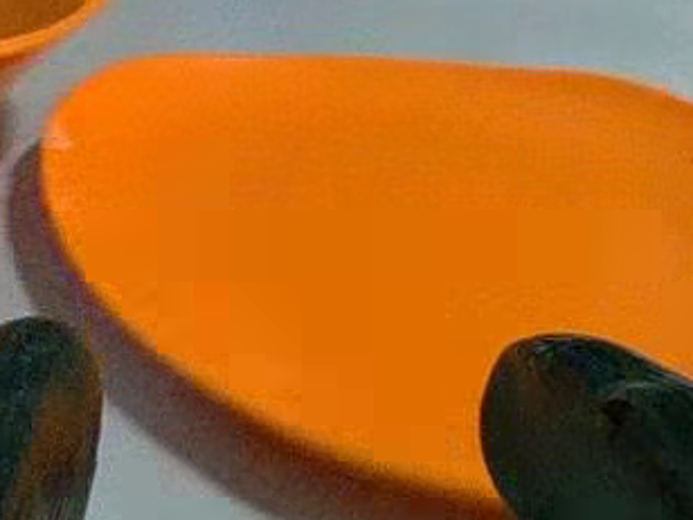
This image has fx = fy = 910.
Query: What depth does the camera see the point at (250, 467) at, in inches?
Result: 7.3 inches
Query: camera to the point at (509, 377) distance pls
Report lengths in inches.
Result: 4.0 inches
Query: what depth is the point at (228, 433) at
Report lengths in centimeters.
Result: 19.2 centimeters
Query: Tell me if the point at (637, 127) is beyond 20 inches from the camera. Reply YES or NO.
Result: NO
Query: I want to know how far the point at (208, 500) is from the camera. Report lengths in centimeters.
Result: 17.7 centimeters
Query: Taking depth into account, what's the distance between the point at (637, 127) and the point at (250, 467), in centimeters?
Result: 20.9 centimeters
